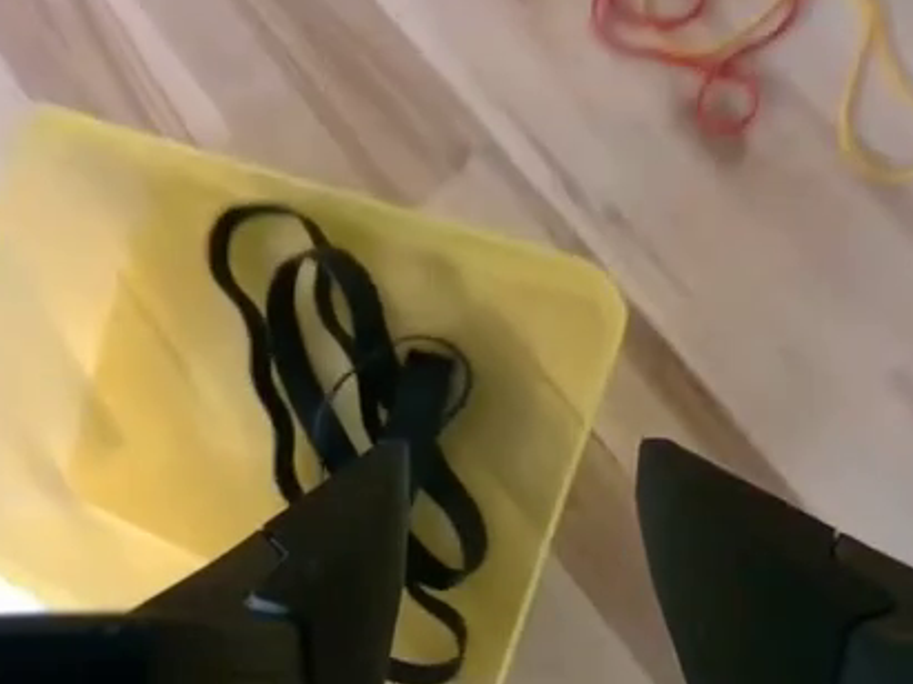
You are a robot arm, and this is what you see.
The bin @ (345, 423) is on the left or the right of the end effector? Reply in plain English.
With the gripper as reference, the bin @ (345, 423) sits to the left.
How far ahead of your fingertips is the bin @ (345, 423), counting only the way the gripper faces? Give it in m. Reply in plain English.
Looking down the gripper's axis, the fingertips are behind the bin @ (345, 423) by 0.175 m.
